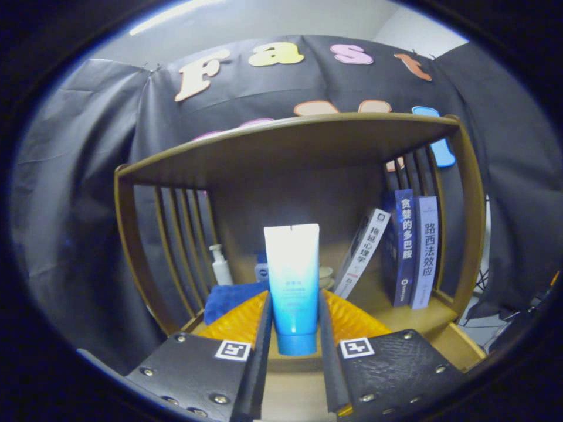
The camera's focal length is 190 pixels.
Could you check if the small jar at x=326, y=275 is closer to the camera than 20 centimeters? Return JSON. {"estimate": false}
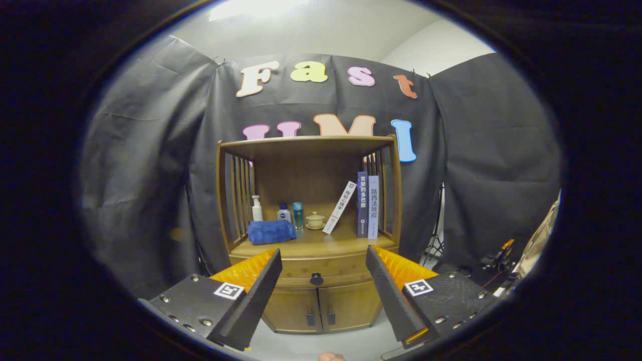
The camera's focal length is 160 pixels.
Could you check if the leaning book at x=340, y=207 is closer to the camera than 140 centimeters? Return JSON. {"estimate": true}
